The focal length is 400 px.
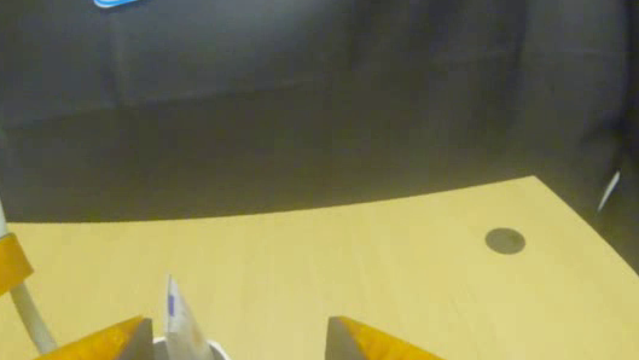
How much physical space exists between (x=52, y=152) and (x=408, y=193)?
0.605 metres

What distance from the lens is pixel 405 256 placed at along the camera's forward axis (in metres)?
0.423

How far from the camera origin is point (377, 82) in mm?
528

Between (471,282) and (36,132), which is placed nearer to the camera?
(471,282)

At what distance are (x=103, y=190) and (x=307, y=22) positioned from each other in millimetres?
452

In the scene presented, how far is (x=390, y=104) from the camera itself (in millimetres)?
544

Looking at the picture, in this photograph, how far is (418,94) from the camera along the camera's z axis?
0.540 metres

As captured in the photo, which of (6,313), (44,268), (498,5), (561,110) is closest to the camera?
(6,313)

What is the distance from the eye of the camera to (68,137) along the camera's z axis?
0.537m

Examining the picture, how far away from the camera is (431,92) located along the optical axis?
538mm

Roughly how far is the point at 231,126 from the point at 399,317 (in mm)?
373

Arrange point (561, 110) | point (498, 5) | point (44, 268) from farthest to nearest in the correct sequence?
point (561, 110) → point (498, 5) → point (44, 268)

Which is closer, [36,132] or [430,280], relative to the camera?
[430,280]

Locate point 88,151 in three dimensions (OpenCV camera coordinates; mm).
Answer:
(-374, -48, 550)

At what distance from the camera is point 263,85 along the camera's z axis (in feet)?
1.711

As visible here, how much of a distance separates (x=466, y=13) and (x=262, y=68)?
0.313 m

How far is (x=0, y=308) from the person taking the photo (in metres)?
0.328

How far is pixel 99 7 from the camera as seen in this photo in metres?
0.450

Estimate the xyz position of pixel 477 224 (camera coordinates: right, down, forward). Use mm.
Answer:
(201, 64, 458)

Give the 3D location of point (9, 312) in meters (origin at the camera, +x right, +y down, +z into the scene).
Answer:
(-0.354, 0.194, 0.326)

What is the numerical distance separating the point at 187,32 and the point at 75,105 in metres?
0.232

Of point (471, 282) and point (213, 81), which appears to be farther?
point (213, 81)

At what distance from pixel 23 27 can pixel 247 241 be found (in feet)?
1.733
